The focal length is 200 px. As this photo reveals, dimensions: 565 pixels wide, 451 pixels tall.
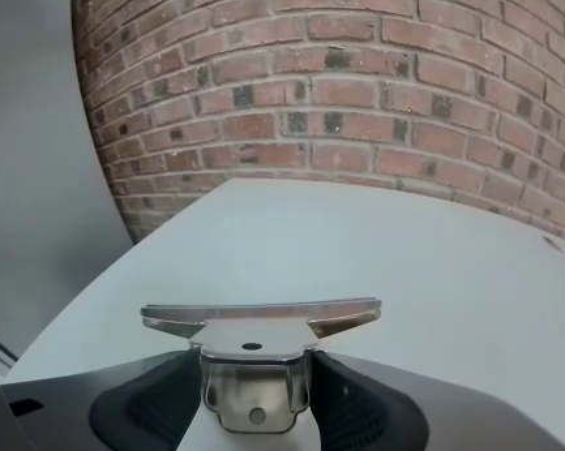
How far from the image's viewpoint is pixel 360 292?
0.151 metres

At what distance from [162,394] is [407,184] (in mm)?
452

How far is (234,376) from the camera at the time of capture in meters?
0.068

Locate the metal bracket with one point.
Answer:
(257,313)

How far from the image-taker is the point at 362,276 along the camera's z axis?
0.168 metres

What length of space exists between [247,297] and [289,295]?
1.30 inches

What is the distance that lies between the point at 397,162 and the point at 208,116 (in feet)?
1.256

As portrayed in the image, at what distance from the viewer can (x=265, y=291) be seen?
0.151 m

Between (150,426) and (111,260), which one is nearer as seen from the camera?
(150,426)

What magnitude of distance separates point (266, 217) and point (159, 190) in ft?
1.356

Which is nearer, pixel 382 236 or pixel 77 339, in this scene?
pixel 77 339

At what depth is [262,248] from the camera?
20.4cm

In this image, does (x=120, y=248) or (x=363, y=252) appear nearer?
(x=363, y=252)

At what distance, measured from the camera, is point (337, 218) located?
0.864 ft

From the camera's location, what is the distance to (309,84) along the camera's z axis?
0.323 meters

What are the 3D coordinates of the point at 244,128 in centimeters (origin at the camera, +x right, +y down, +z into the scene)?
(-7.2, -19.9, 38.3)

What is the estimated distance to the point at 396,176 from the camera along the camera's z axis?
1.196ft

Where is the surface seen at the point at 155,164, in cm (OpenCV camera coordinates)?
(-33.1, -17.5, 46.3)
